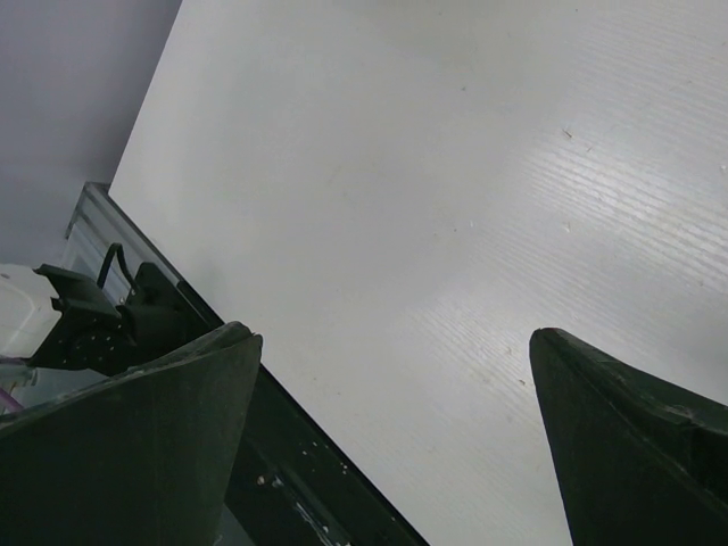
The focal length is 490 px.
the dark rail at 299,490 camera distance - 438 mm
the spot at pixel 464,280 range from camera - 357 mm
camera range to the spot at pixel 529,279 - 328 mm
distance from camera to the spot at pixel 166,407 - 93 mm
the spot at pixel 347,64 → the dark rail at 299,490 length - 380 mm
the spot at pixel 266,247 observed depth - 483 mm
depth reading for the spot at pixel 523,51 - 340 mm
